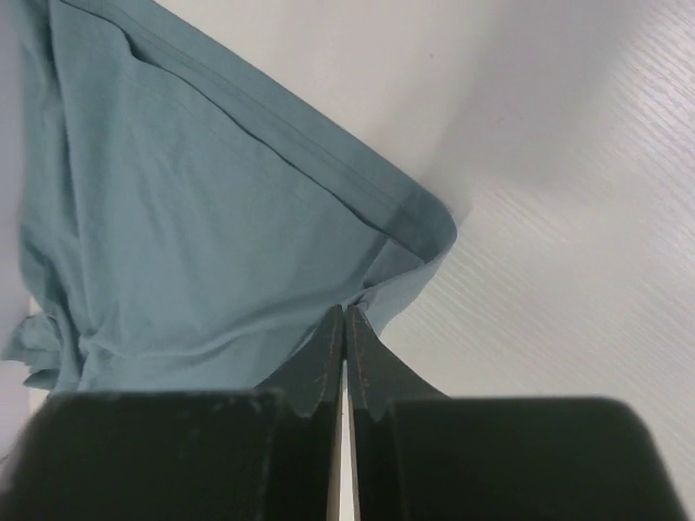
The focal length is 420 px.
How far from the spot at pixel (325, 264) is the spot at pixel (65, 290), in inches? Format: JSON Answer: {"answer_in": 14.4}
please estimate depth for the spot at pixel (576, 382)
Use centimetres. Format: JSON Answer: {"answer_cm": 23.6}
